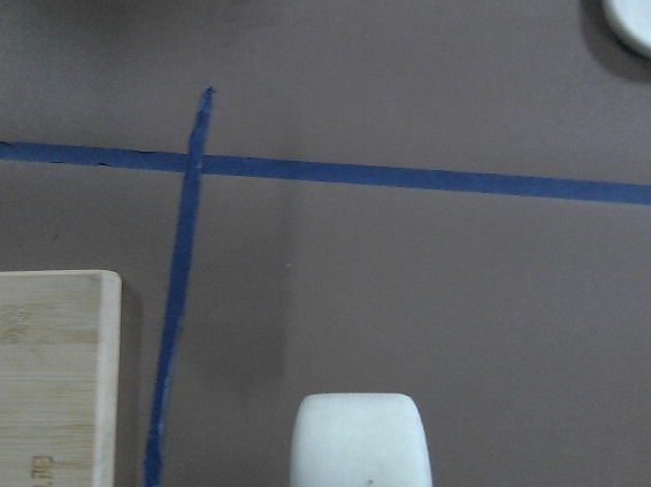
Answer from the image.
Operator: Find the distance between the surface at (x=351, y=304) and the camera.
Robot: I'd say 26.4 centimetres.
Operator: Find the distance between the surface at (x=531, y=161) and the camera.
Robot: I'd say 27.2 centimetres.
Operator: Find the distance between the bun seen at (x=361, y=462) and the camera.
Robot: I'd say 13.8 centimetres.
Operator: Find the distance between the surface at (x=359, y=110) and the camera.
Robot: I'd say 27.7 centimetres.
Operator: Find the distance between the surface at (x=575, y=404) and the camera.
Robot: I'd say 25.6 centimetres.
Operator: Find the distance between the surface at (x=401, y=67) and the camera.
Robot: I'd say 28.0 centimetres.
